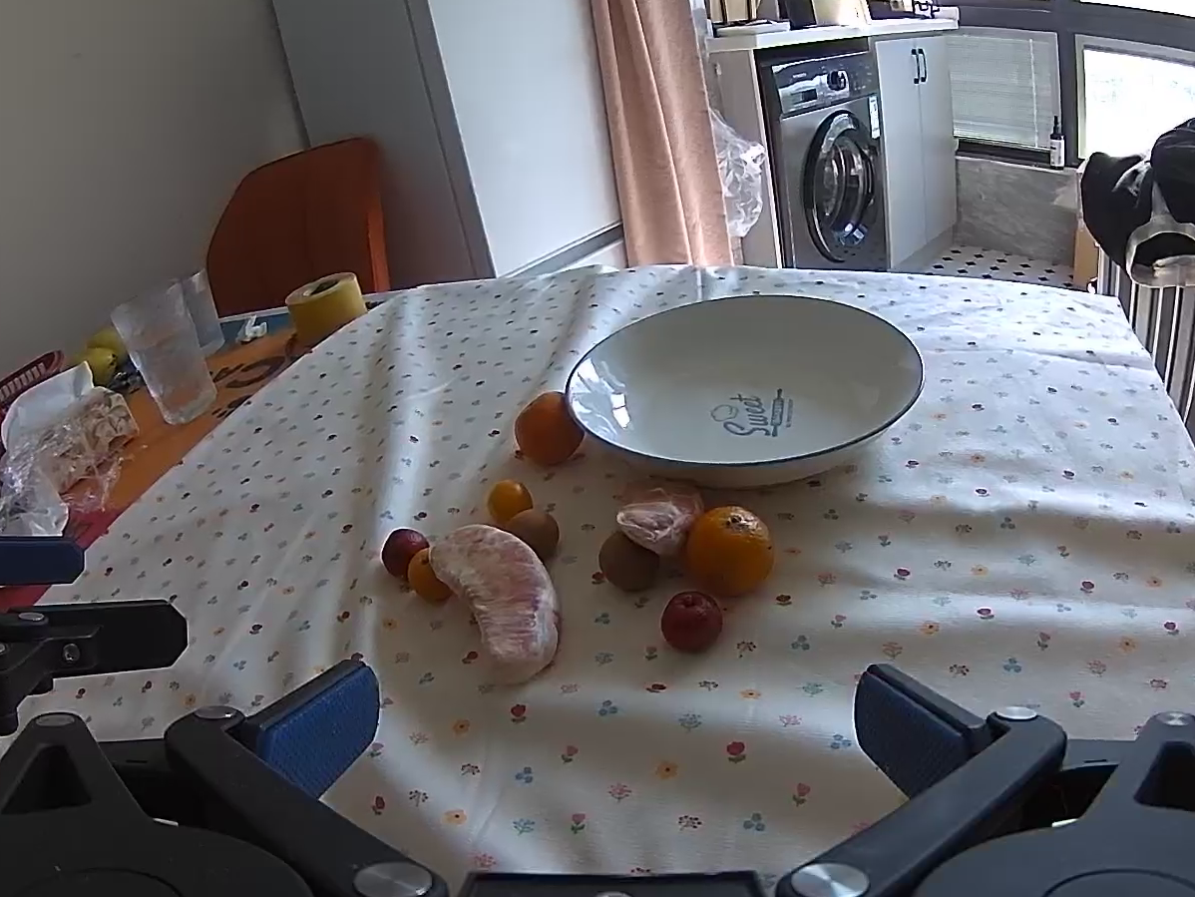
How much jaw opening does the small orange near (727, 547) require? [cm]

Approx. 3.8 cm.

In the actual world, the white bowl near (766, 389) is how far from the yellow tape roll near (333, 299)? [cm]

Approx. 46.8 cm.

Say the depth of the yellow tape roll near (333, 299). [cm]

Approx. 70.0 cm.

